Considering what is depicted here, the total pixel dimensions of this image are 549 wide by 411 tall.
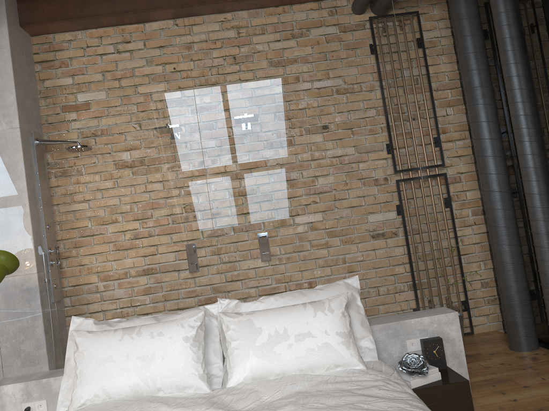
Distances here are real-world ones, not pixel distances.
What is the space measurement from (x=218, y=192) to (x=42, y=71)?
1.39 meters

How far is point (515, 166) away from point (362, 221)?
1421mm

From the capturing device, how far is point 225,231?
121 inches

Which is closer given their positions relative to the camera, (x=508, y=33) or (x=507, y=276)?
(x=508, y=33)

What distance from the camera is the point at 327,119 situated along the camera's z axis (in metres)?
3.15

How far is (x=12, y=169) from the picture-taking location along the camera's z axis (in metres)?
3.03

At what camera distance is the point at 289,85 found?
10.3 feet

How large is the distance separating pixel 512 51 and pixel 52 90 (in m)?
3.00

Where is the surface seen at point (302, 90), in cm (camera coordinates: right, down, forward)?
(18, -77, 315)

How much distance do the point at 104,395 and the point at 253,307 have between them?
880mm

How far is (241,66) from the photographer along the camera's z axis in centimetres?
314

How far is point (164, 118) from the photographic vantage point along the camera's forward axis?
310 centimetres

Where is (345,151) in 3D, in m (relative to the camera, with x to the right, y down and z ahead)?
(0.47, -0.36, 3.14)

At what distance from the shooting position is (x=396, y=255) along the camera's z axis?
3.11 metres

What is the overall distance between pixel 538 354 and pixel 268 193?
2248 millimetres

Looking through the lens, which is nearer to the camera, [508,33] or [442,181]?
[508,33]

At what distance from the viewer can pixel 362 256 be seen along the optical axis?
10.2 feet

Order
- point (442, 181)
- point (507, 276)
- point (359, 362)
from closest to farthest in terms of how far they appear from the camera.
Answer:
point (359, 362) < point (507, 276) < point (442, 181)

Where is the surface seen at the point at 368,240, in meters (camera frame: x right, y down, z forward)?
(0.61, 0.23, 3.11)

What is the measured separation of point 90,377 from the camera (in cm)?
237

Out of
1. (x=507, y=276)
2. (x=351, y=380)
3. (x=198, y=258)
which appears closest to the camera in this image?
(x=351, y=380)

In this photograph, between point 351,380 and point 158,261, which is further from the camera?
point 158,261

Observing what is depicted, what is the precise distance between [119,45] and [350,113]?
62.2 inches
